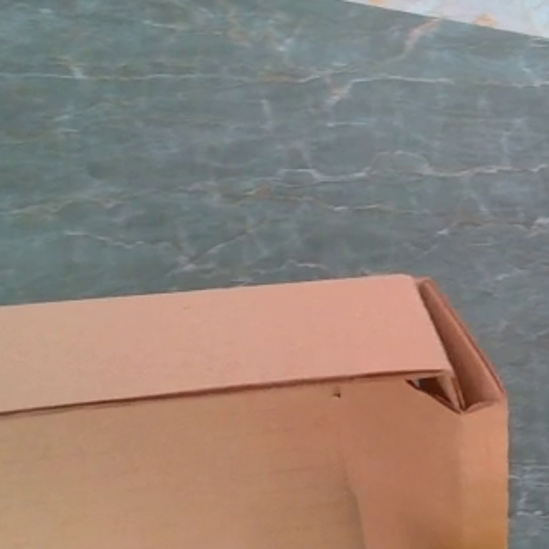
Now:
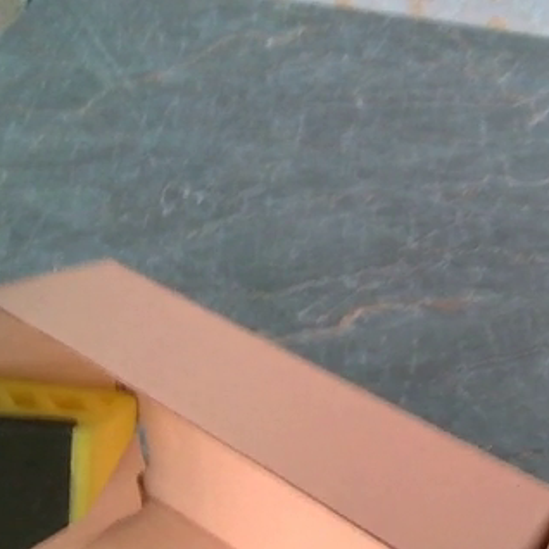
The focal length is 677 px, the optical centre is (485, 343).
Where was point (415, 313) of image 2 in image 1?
hidden
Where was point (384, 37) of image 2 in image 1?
out of view
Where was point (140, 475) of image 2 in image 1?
out of view
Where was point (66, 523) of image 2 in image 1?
out of view
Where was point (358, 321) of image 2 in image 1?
hidden
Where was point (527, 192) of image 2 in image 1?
[340, 188]
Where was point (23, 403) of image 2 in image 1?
out of view
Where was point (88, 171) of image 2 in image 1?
out of view
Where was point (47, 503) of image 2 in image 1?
out of view
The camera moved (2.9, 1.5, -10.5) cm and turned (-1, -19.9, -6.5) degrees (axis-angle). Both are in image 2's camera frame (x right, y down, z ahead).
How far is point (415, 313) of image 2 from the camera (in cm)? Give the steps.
Same point in image 1: hidden, so can't triangulate
Depth by eye ≈ 41.9 cm
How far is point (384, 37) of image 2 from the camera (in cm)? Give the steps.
Same point in image 1: out of view, so can't triangulate
Depth by eye ≈ 54.7 cm
